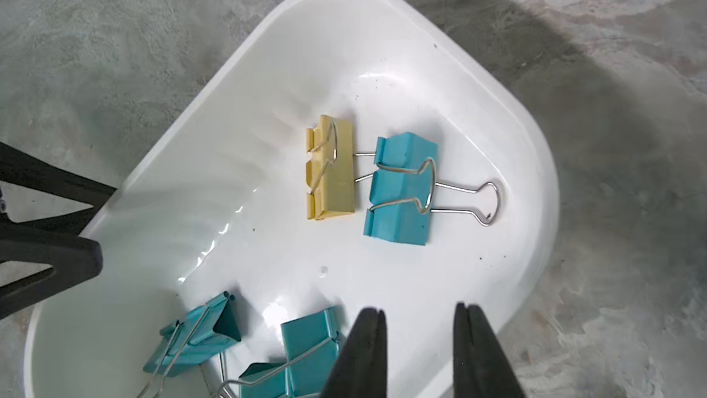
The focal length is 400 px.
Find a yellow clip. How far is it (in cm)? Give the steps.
Location: (330, 183)
Opposite edges: (328, 116), (331, 216)
Span in the image = sqrt((331 - 328)^2 + (216 - 116)^2) = 100 px
Real span: about 5.2 cm
Distance from the camera = focal length * real span / span in the image = 400 * 5.2 / 100 = 20.8 cm
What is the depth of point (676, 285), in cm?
17.0
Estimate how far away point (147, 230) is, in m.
0.214
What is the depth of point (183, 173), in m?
0.209
